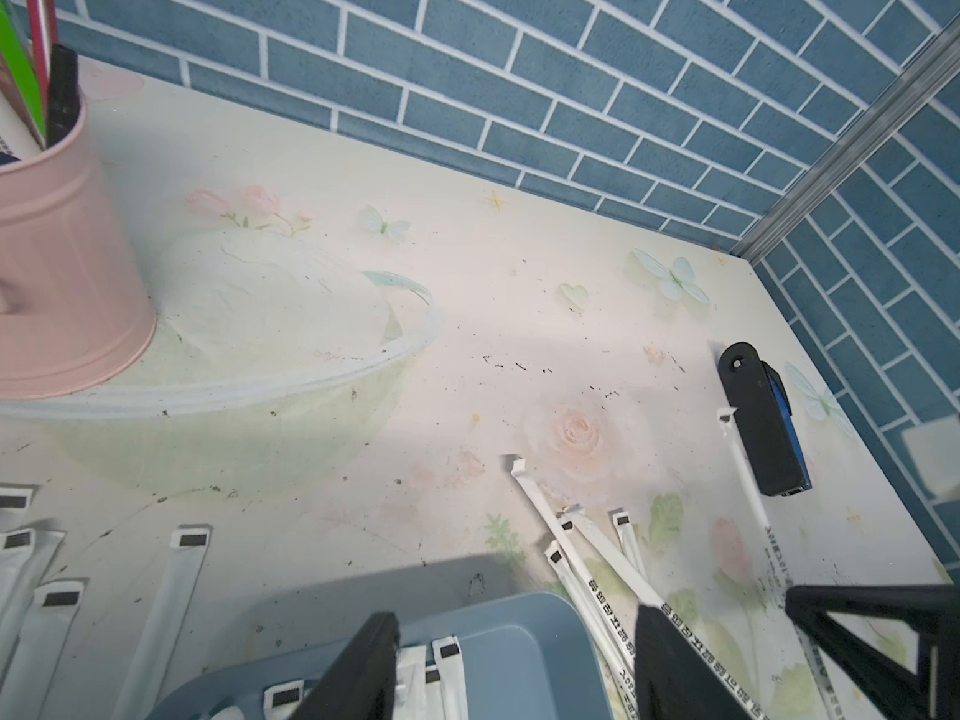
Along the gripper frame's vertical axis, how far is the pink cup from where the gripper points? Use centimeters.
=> up 3.7
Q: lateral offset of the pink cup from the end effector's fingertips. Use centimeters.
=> left 19.4
